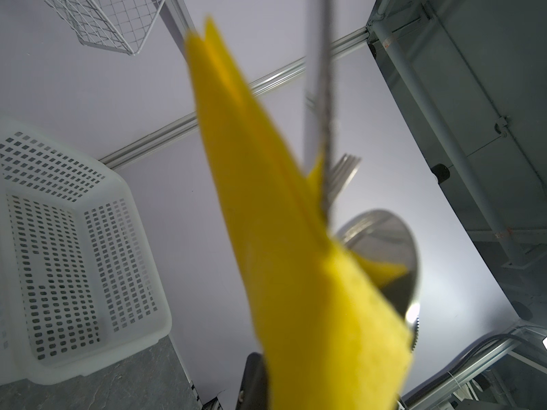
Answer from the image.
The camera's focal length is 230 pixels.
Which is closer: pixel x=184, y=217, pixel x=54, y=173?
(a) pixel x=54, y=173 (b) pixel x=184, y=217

(a)

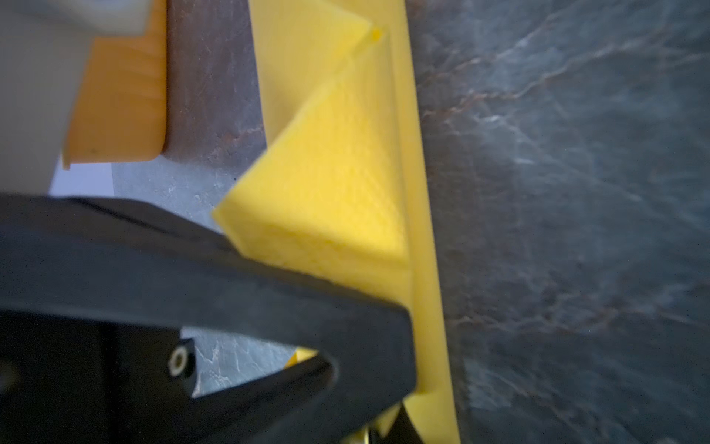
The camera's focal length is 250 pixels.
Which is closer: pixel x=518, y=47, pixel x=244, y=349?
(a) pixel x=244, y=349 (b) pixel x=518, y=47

(b)

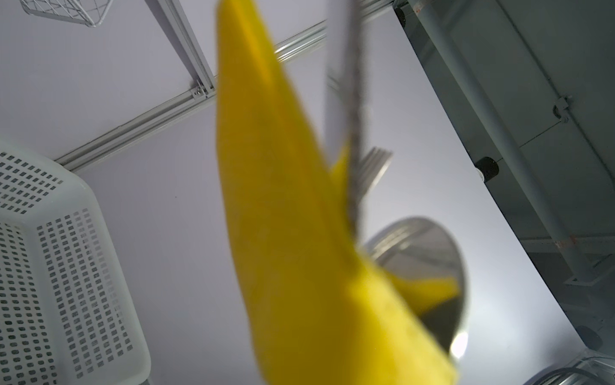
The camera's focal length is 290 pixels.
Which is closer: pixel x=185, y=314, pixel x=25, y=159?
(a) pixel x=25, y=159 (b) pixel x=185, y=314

(a)

